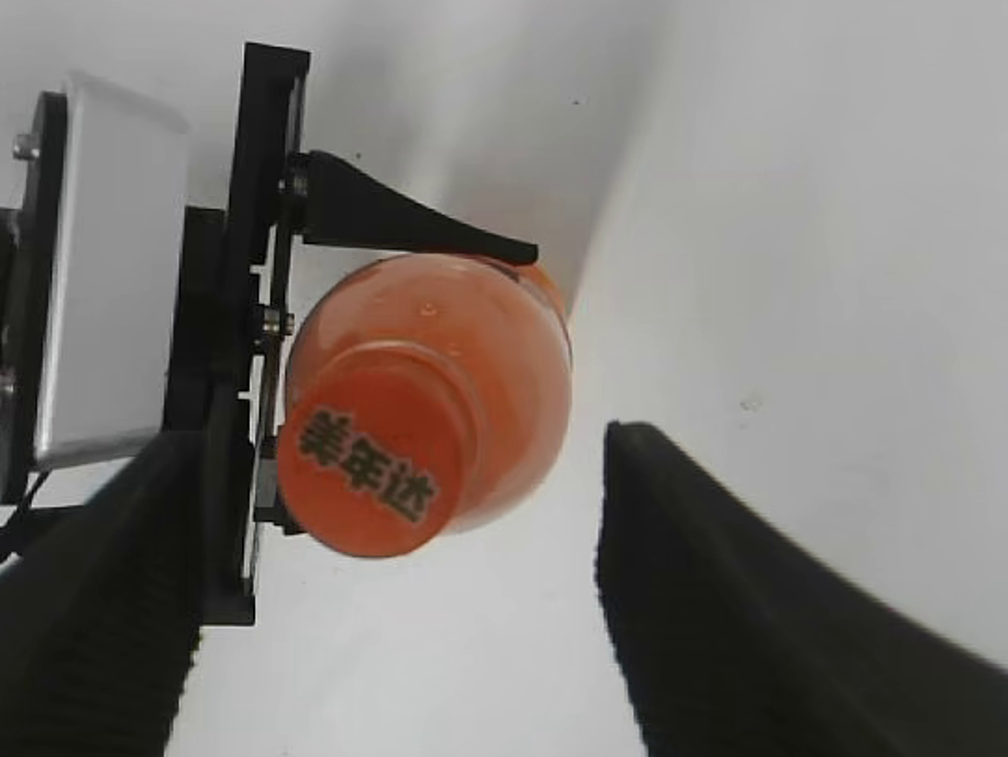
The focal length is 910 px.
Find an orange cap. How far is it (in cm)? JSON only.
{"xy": [377, 440], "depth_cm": 14.2}
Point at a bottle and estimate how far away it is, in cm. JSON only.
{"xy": [425, 394], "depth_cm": 14.4}
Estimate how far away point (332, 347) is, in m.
0.18
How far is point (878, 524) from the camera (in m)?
0.36
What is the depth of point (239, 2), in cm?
38.7
